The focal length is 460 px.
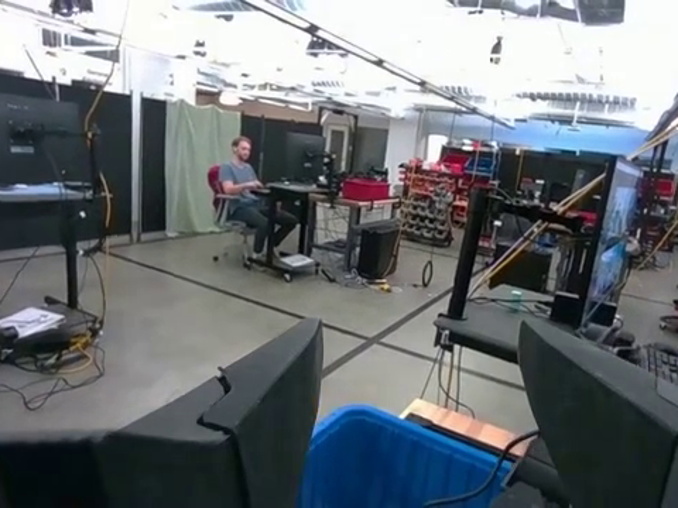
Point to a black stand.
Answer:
(17,240)

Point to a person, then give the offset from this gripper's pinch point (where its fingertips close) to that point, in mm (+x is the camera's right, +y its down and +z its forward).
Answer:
(243, 191), offset (-1018, -686, 4864)

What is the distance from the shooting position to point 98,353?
116.67 inches

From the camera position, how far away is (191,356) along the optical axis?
2999mm

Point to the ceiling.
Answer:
(420, 43)

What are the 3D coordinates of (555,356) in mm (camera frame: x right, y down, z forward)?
(41, 20, 84)

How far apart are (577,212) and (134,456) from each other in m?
1.579

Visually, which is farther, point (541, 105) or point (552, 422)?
point (541, 105)

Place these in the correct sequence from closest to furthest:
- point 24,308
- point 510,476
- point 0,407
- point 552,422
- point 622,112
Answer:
point 552,422, point 510,476, point 0,407, point 24,308, point 622,112

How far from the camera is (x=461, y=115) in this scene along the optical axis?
5.543 meters

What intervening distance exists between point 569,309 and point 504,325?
0.722ft

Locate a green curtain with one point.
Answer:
[197, 162]

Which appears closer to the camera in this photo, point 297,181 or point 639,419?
point 639,419

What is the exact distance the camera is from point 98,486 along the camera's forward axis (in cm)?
3.7

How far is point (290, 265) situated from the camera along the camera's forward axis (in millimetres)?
4768

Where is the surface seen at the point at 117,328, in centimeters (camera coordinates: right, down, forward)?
(-153.9, 52.1, 333.8)

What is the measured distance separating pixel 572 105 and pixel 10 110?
206.20 inches

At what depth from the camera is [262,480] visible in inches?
2.67

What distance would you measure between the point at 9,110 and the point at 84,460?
3.451 meters

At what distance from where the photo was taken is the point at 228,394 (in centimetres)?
6.9

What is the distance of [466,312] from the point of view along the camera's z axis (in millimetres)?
1453

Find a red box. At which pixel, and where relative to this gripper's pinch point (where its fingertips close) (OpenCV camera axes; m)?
(366,189), offset (0.304, -0.753, 5.127)
